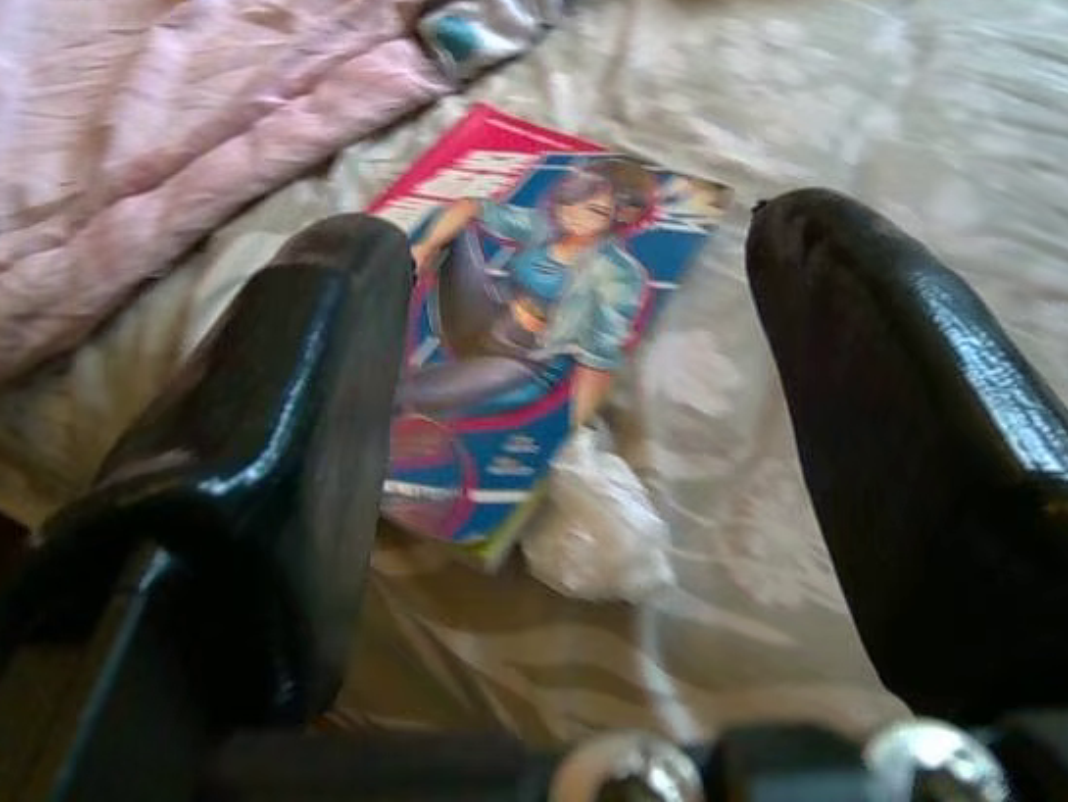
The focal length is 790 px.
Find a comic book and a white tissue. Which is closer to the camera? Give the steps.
Comic book: pixel (553, 242), depth ≈ 35.4 cm
White tissue: pixel (598, 542), depth ≈ 26.4 cm
Compare the depths: 26.4 < 35.4
Answer: white tissue
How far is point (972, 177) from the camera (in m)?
0.408
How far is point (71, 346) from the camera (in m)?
0.342
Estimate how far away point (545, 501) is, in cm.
27.5
